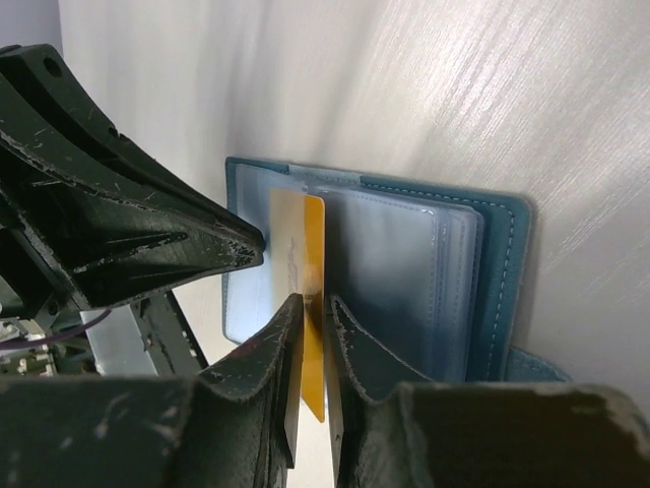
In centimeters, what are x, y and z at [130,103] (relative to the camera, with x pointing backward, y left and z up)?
(-33.4, 16.4, 12.2)

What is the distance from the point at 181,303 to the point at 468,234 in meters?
0.28

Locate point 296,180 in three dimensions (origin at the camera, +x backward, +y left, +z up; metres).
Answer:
(-0.158, 0.011, 0.026)

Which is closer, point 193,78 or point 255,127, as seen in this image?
point 255,127

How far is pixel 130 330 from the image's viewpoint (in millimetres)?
500

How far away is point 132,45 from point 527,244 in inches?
12.68

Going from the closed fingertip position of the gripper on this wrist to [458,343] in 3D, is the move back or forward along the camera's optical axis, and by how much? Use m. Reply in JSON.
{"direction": "back", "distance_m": 0.036}

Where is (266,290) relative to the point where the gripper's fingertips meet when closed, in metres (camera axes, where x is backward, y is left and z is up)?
(-0.040, 0.024, 0.000)

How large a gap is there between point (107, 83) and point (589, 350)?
43.4 cm

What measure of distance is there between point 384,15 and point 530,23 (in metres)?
0.05

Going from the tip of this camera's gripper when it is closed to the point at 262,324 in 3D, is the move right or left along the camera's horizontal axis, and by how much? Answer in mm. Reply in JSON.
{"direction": "left", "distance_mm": 27}

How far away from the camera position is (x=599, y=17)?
0.261ft

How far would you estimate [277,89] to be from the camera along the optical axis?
16.9cm

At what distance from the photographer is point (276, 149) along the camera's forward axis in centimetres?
17.8

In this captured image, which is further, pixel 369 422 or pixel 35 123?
pixel 35 123

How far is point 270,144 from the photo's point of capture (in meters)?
0.18

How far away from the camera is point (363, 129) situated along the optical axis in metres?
0.14

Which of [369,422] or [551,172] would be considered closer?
[369,422]

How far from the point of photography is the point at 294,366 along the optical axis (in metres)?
0.08

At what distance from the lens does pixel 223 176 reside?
22.3 cm

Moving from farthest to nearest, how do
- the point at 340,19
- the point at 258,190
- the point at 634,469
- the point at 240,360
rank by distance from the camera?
the point at 258,190, the point at 340,19, the point at 240,360, the point at 634,469

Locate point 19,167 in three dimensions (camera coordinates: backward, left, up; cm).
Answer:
(-14.3, 11.1, 2.9)

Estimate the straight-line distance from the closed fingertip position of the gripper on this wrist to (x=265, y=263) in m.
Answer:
0.05

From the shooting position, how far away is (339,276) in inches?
5.81

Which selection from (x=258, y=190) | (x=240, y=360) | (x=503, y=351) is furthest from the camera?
(x=258, y=190)

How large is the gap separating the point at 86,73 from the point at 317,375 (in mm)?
459

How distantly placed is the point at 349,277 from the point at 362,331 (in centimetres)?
4.0
